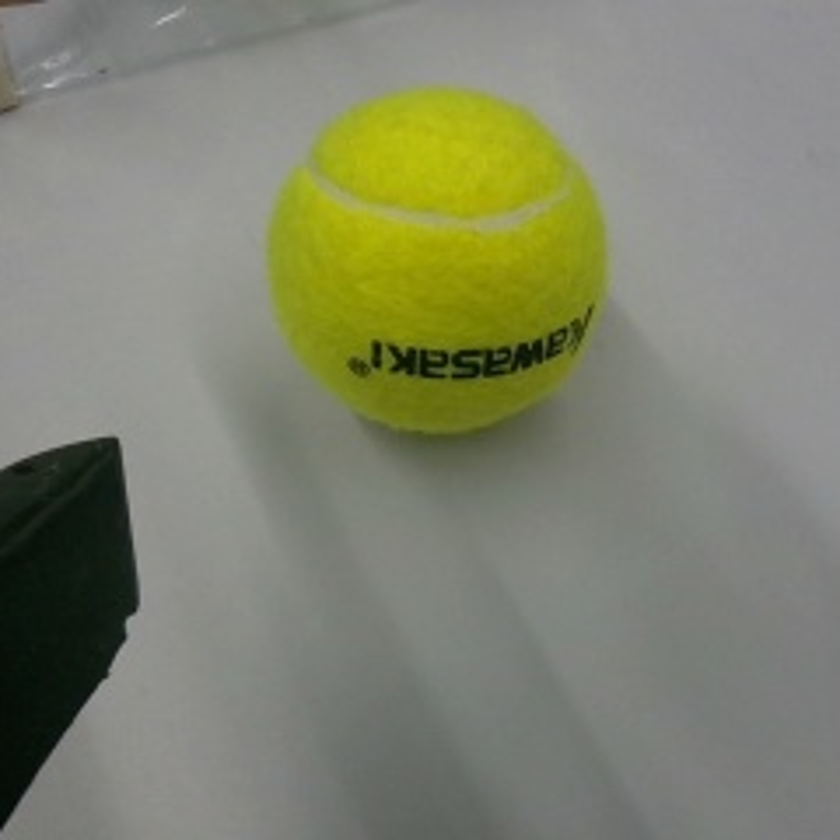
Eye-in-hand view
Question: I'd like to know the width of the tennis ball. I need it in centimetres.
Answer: 6.0

